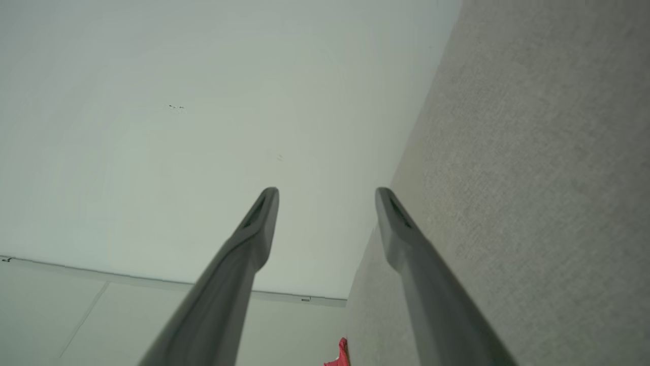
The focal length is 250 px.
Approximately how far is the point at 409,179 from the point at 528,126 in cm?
20.3

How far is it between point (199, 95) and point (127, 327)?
34.62 inches

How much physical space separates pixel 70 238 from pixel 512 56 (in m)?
1.368

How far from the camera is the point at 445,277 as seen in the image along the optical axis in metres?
0.066

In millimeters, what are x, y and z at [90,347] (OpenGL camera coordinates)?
(-788, -565, -788)

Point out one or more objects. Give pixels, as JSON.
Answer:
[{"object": "garment", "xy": [343, 358]}]

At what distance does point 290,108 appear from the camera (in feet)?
1.911

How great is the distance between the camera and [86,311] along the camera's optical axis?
868 millimetres

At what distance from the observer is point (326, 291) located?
1034 mm

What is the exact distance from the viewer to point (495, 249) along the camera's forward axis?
0.186 metres

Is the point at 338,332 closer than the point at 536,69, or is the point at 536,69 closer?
the point at 536,69

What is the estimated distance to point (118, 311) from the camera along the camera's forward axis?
2.927ft

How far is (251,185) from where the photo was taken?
28.50 inches

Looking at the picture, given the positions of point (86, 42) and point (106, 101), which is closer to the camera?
point (86, 42)

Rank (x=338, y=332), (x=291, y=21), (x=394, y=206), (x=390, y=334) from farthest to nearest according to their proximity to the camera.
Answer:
(x=338, y=332) > (x=291, y=21) > (x=390, y=334) > (x=394, y=206)

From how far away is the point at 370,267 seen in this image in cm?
49.5

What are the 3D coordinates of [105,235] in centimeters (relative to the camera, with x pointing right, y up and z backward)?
(-79.4, -19.9, -88.3)

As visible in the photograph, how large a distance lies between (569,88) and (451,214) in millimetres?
139
